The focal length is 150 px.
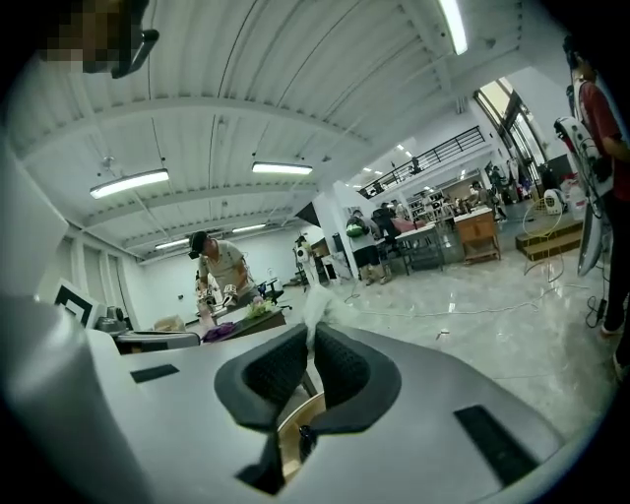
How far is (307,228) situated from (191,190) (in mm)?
4192

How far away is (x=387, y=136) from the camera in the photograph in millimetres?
2376

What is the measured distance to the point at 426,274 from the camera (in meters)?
2.132

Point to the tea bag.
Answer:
(315, 302)

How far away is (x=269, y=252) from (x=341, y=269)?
2.486 metres

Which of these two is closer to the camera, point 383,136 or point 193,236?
point 193,236

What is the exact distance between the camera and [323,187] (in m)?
3.822

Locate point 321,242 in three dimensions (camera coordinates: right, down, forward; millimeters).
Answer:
(258, -179, 4507)

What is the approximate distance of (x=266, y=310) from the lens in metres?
0.844

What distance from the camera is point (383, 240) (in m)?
2.998

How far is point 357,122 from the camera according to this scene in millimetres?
1879

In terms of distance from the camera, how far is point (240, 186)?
111.24 inches

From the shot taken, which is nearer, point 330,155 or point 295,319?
point 295,319

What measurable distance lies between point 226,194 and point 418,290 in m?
3.702

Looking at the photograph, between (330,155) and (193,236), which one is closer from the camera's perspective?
(193,236)

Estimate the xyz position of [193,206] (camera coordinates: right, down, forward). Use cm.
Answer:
(-263.4, -93.3, 269.8)

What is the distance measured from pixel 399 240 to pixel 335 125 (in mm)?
2296

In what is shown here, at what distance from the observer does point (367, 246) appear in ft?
8.521
